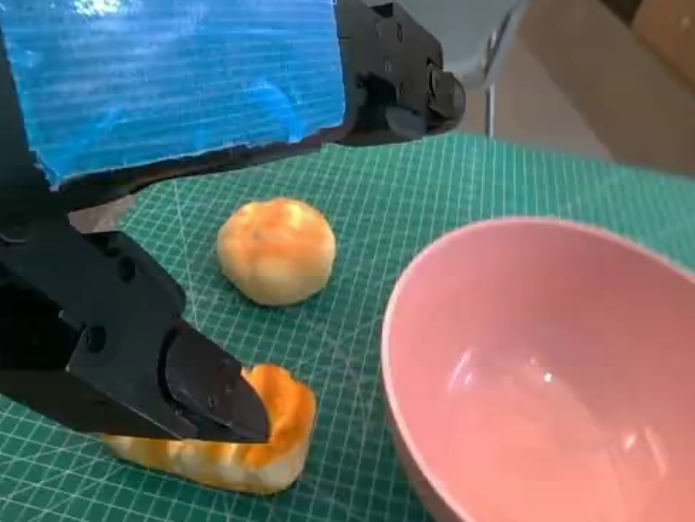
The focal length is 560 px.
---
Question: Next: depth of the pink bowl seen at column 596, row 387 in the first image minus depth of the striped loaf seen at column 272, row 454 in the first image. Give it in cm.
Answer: 7.1 cm

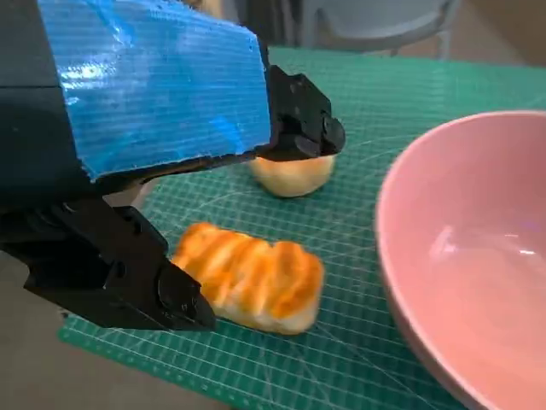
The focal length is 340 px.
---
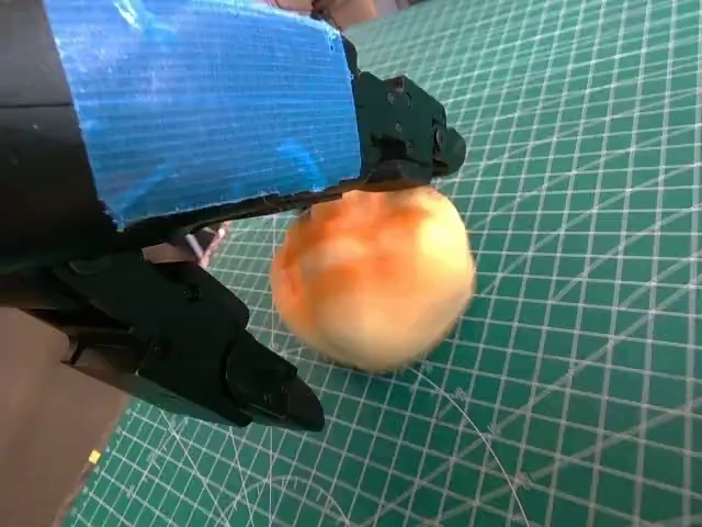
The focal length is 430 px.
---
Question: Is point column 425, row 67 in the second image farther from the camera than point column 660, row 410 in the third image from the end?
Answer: yes

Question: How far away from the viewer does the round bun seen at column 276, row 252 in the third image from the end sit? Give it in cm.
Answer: 34.8 cm

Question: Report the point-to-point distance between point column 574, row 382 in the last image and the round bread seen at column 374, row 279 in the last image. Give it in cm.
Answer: 6.7 cm

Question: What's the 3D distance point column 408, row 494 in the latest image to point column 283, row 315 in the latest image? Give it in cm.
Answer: 7.2 cm

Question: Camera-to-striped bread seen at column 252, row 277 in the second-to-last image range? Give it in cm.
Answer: 22.1 cm

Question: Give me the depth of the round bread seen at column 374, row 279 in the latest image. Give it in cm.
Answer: 13.5 cm

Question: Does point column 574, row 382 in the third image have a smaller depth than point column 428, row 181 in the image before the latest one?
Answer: yes

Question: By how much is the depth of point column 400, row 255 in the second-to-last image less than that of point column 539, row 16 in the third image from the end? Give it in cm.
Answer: 244.3 cm

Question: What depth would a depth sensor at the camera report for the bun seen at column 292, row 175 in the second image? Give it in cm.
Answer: 28.0 cm

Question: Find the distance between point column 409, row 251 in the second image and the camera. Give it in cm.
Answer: 22.9 cm

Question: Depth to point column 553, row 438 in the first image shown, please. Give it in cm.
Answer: 32.1 cm

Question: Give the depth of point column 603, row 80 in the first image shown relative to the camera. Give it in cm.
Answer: 224.6 cm

